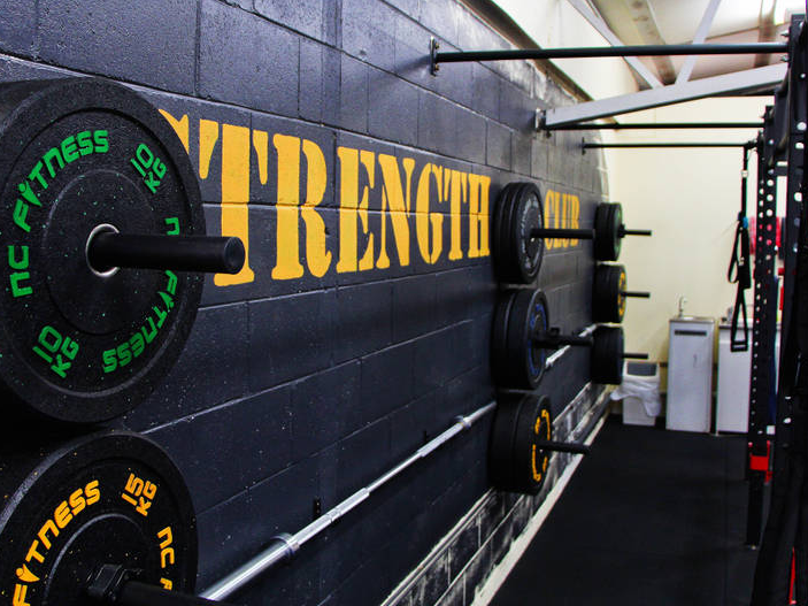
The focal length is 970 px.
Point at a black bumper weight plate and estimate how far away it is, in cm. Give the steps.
Pixel: (43, 245)
Endpoints: (59, 420), (66, 79)
Apparent size = sqrt((66 - 59)^2 + (420 - 79)^2) = 341 px
Real size ≈ 45.0 cm
Distance = focal length * real size / apparent size = 970 * 45.0 / 341 = 128.0 cm
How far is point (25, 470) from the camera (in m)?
1.282
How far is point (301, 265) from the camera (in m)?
1.886
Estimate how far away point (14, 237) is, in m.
1.242
